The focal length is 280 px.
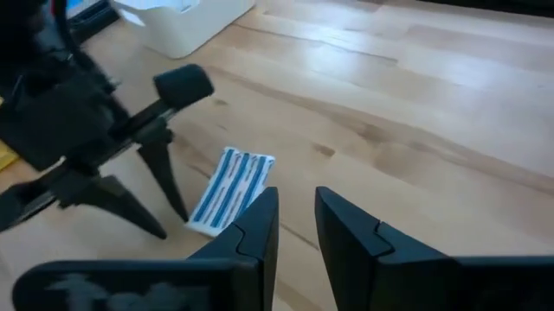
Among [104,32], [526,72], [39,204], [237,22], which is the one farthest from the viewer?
[104,32]

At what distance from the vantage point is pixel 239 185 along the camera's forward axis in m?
0.27

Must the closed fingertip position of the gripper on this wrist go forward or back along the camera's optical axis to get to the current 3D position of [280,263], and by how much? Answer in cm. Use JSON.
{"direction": "forward", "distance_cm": 10.7}

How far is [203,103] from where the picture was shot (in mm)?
346

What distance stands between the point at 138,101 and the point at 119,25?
259mm

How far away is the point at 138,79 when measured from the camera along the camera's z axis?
16.03 inches

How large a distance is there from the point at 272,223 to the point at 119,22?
61.4cm

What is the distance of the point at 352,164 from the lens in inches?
9.99

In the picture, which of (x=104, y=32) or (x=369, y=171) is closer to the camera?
(x=369, y=171)

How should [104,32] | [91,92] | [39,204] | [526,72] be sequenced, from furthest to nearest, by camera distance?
[104,32]
[526,72]
[39,204]
[91,92]

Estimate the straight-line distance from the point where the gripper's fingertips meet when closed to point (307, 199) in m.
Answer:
0.14

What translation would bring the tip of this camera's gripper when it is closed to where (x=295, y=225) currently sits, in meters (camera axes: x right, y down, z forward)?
(0.005, 0.039, 0.122)

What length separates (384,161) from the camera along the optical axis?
0.25 meters

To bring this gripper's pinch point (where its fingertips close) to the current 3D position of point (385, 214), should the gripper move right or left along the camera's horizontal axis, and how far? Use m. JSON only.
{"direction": "right", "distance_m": 0.075}

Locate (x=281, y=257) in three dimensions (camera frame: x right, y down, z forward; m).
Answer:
(0.004, 0.079, 0.219)

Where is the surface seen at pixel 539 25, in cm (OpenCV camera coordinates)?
(28.7, -14.1, 30.5)

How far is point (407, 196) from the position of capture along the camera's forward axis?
22.6cm

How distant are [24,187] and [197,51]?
0.29 meters

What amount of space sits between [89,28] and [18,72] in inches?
16.92

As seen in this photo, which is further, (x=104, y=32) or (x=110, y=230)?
(x=104, y=32)

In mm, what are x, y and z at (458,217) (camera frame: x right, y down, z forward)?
(135, 47, 208)

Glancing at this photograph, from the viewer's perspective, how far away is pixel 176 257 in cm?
23.6

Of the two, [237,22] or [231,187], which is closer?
[231,187]

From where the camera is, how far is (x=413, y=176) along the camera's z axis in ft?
0.77

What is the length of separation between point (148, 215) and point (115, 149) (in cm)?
6.0

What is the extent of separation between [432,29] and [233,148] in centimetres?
27.9

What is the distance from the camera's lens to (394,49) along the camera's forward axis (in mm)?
332
